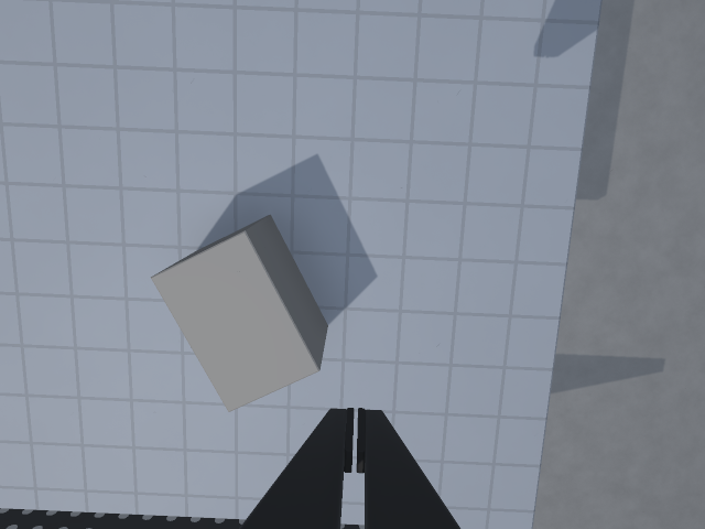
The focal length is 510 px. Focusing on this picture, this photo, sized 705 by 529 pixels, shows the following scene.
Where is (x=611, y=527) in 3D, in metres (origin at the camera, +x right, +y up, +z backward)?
(0.675, -0.684, -1.338)

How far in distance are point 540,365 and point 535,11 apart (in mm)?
268

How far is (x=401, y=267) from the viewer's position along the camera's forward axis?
40.4cm

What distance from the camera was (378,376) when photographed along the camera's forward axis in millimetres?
423

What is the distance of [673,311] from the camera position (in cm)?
121.7

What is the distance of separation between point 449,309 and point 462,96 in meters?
0.162

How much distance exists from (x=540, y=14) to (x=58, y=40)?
347mm

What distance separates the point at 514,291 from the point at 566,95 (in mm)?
151

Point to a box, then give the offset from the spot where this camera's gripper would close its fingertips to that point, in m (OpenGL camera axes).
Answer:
(246, 313), offset (-0.067, 0.012, -0.175)

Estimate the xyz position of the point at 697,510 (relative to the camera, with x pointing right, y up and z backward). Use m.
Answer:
(0.890, -0.635, -1.325)

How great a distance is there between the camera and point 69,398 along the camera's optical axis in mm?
431

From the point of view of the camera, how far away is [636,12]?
1084 millimetres

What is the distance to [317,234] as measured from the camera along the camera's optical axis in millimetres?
400

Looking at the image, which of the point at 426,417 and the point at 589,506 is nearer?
the point at 426,417

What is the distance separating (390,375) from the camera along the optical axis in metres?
0.423

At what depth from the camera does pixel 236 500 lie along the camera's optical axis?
1.472 feet

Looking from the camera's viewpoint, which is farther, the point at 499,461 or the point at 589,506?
the point at 589,506

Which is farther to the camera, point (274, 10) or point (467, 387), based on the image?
point (467, 387)
